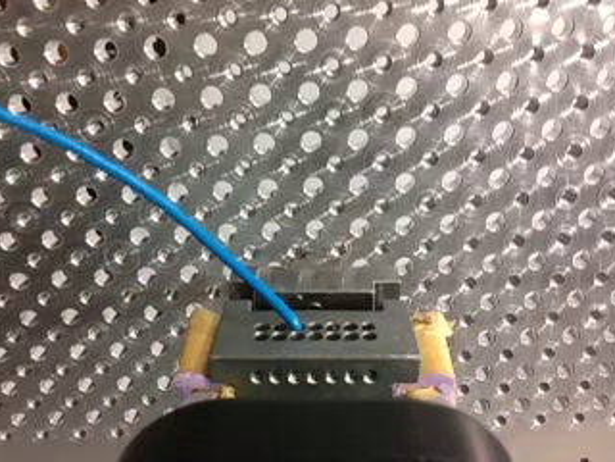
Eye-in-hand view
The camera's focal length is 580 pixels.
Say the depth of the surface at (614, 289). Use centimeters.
27

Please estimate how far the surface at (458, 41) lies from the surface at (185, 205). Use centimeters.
13

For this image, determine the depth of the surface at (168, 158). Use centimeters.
25

